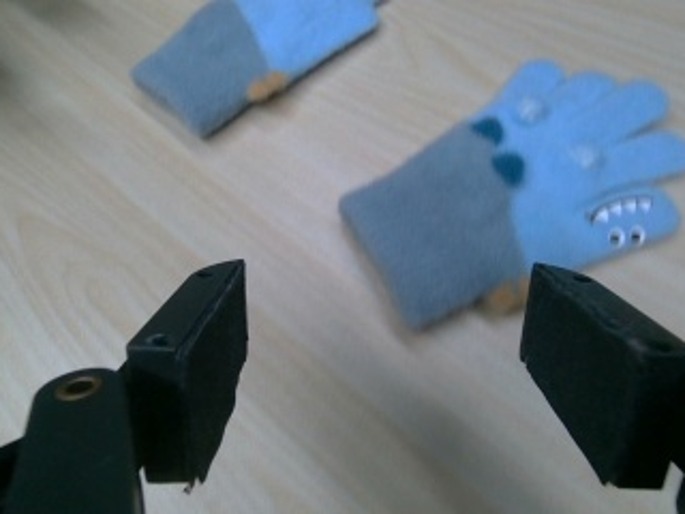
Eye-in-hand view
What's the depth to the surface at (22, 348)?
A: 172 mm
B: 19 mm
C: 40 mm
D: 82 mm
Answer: A
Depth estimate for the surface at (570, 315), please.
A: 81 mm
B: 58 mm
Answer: A
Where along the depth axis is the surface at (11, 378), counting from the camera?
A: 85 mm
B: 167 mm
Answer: B
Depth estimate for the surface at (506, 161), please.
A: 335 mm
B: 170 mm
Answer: B
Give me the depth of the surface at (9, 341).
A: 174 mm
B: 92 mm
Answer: A
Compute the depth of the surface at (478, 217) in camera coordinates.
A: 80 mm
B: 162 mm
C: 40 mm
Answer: B
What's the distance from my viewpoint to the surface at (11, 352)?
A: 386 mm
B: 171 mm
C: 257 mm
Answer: B
